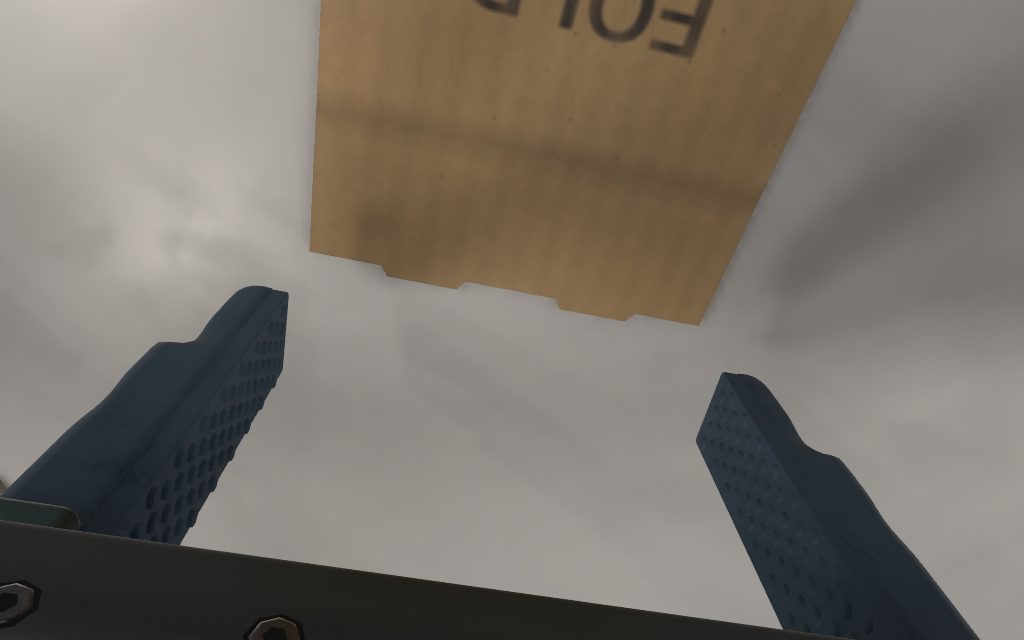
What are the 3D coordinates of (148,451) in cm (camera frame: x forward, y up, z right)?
(9.0, -1.8, -4.9)

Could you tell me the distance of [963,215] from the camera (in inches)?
6.43

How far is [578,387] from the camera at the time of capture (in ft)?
0.652

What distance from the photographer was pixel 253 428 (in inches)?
8.32

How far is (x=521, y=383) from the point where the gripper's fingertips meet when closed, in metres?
0.047

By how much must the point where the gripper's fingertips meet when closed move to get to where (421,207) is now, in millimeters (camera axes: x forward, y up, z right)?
(9, 39, -20)

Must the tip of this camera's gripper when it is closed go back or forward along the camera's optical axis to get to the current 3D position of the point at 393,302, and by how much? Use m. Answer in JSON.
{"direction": "forward", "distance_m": 0.029}

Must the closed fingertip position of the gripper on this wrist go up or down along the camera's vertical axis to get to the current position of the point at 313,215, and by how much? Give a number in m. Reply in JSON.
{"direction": "up", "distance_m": 0.037}

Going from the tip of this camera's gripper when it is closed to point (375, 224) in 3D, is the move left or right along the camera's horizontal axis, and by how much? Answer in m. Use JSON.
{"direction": "left", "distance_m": 0.032}

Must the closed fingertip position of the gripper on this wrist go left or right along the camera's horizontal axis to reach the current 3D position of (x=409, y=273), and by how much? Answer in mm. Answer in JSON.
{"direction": "left", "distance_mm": 25}

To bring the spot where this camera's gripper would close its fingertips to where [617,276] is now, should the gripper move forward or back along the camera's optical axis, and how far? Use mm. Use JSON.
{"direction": "forward", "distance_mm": 19}

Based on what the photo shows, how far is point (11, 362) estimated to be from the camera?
7.74 inches

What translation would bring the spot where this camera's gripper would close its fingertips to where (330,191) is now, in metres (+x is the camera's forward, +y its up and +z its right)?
(0.007, 0.042, -0.041)

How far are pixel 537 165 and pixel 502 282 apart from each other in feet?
0.109

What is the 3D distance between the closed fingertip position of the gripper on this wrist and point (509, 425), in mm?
60

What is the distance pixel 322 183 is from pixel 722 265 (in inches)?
3.95

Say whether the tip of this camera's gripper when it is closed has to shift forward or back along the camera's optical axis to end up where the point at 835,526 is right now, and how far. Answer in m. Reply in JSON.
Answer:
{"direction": "back", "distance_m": 0.045}

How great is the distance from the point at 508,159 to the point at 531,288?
3.6 centimetres

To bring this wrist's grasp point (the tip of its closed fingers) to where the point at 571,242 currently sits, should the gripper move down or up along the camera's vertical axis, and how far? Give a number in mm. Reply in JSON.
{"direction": "up", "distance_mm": 31}

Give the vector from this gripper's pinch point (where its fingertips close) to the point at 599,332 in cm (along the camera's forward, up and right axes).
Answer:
(3.4, 0.8, 2.6)
